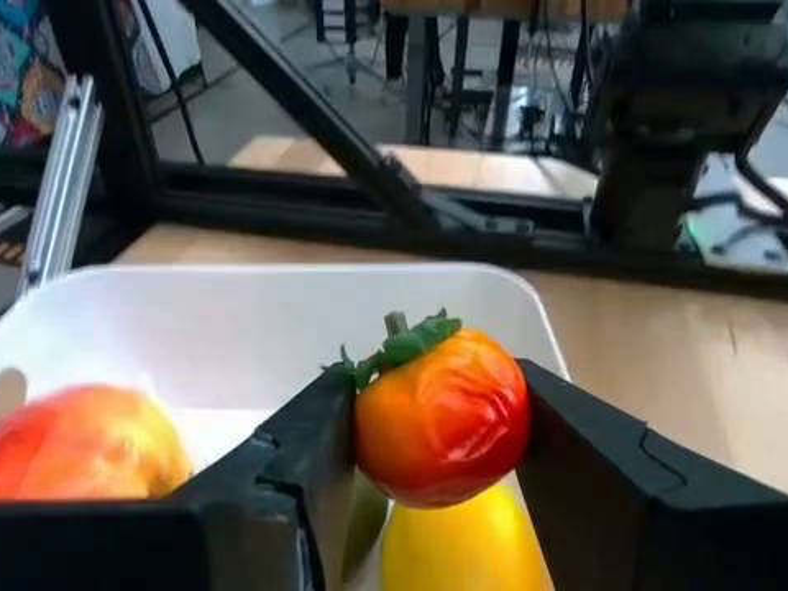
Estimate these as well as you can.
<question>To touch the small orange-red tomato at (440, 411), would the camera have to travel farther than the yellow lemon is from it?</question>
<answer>No.</answer>
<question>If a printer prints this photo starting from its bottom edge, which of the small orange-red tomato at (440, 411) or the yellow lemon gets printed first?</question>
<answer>The yellow lemon.</answer>
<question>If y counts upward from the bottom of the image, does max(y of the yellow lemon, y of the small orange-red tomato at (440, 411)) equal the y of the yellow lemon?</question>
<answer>No.</answer>
